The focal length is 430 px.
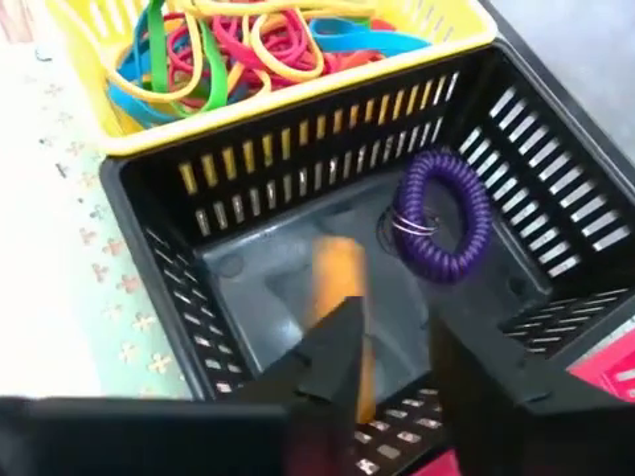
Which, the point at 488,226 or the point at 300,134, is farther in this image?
the point at 488,226

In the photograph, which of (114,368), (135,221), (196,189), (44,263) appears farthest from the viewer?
(44,263)

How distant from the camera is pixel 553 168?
6.35 inches

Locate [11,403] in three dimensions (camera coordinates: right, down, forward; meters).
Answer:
(-0.025, 0.014, 0.038)

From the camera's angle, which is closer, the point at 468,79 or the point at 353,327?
the point at 353,327

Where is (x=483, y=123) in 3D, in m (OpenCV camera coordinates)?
(0.073, -0.050, 0.182)

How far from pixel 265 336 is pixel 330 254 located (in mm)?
43

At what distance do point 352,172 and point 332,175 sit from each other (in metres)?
0.011

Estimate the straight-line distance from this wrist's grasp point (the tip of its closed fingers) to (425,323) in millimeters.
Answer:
72

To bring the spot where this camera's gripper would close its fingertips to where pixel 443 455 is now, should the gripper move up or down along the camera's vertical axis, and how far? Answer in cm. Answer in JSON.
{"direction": "down", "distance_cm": 3.3}

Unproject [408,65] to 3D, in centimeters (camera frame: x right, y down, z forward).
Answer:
(3.3, -6.2, 15.1)

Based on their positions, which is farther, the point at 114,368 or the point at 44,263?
the point at 44,263

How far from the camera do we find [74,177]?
1.089ft

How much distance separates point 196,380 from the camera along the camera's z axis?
10.3 centimetres

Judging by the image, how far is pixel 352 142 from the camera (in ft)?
0.560

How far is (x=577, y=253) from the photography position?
0.535 feet

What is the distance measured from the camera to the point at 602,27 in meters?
1.925

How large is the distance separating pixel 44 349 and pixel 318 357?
0.894 ft

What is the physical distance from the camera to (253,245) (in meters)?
0.180

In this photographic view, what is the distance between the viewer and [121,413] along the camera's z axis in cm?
3.6

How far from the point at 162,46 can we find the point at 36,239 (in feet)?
0.691

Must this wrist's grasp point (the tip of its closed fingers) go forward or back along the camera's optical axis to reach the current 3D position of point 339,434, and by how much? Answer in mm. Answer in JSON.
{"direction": "back", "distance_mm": 39}

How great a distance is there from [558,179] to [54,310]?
0.301 meters

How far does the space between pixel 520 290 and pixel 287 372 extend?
5.71 inches

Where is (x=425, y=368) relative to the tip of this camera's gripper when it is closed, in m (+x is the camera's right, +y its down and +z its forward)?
(0.022, 0.033, 0.059)

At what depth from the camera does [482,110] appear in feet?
0.589

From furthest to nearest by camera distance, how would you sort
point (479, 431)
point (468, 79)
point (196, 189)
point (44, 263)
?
point (44, 263) > point (468, 79) > point (196, 189) > point (479, 431)
